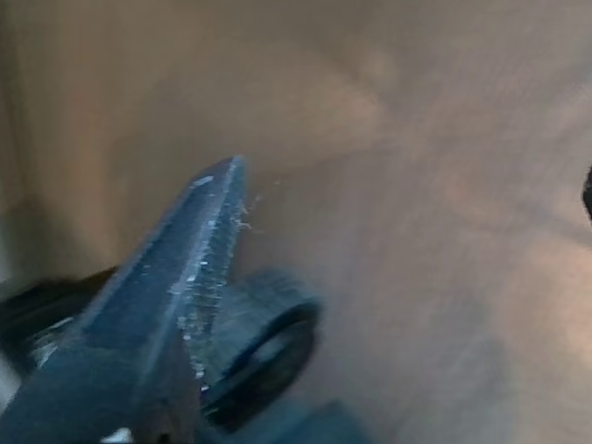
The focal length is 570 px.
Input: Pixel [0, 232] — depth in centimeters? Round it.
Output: 104cm
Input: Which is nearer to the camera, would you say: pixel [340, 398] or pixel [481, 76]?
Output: pixel [481, 76]
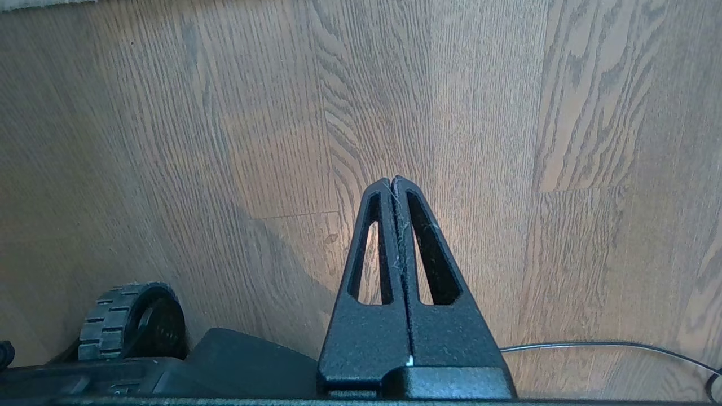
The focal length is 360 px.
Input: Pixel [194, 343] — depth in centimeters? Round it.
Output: 57cm
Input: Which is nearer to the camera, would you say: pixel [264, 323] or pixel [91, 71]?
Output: pixel [91, 71]
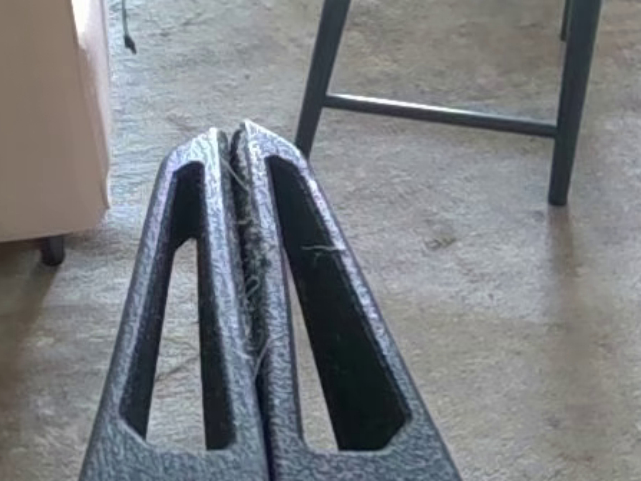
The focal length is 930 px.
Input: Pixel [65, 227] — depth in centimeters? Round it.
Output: 113cm
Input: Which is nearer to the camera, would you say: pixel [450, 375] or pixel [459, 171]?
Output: pixel [450, 375]
